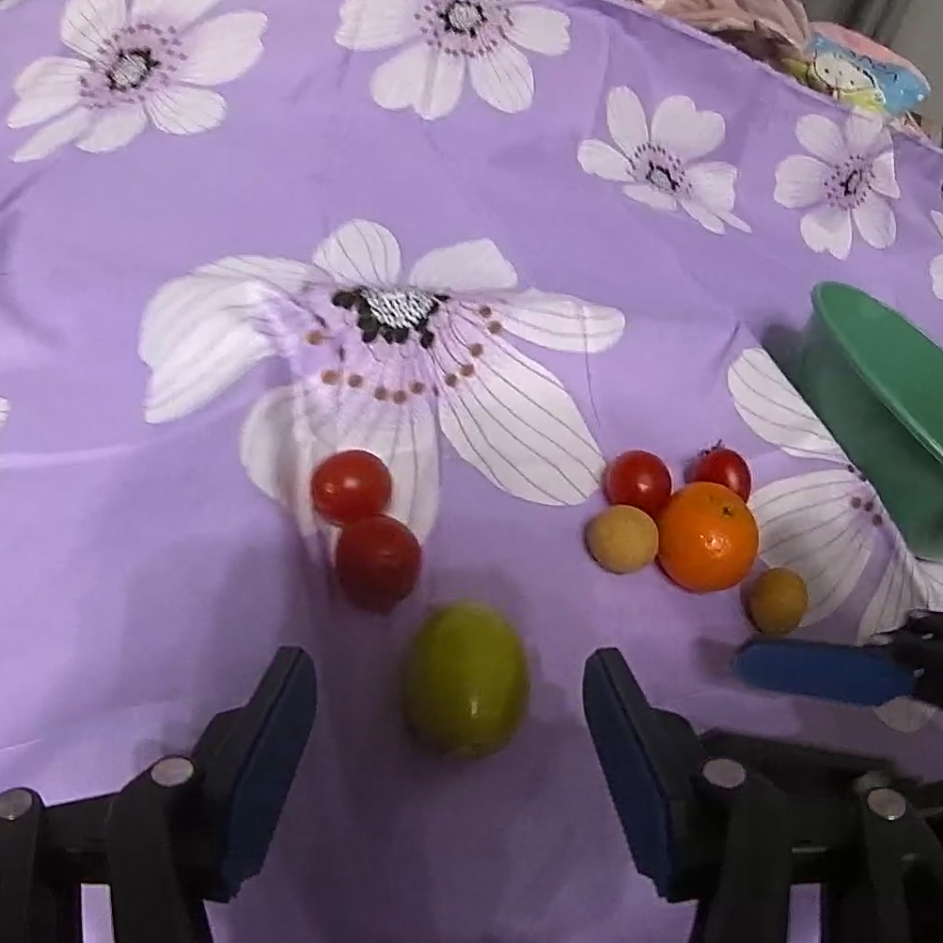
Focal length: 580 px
(1) Starting at the green fruit located at <464, 661> in the picture, which direction, left or right, leads horizontally to the orange fruit located at <710, 533>? Answer in JSON.
Solution: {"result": "right"}
(2) Between the green fruit located at <464, 661> and the orange fruit located at <710, 533>, which has the smaller pixel column number, counting from the image's left edge: the green fruit located at <464, 661> or the orange fruit located at <710, 533>? Answer in JSON.
Solution: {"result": "the green fruit"}
